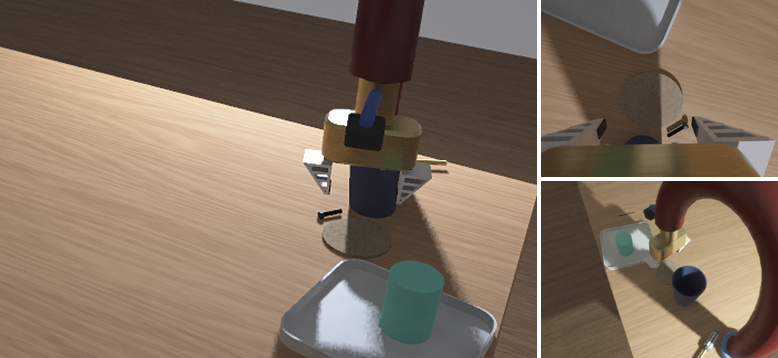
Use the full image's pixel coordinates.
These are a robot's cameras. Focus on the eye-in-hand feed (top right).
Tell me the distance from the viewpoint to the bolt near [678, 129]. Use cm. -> Around 20.0 centimetres.
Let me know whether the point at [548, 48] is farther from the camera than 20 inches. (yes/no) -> no
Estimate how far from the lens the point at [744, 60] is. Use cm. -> Roughly 16.8 centimetres from the viewpoint.
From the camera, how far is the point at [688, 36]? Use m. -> 0.158 metres.
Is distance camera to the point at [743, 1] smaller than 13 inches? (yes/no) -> yes
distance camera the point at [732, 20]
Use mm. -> It's 151 millimetres away.
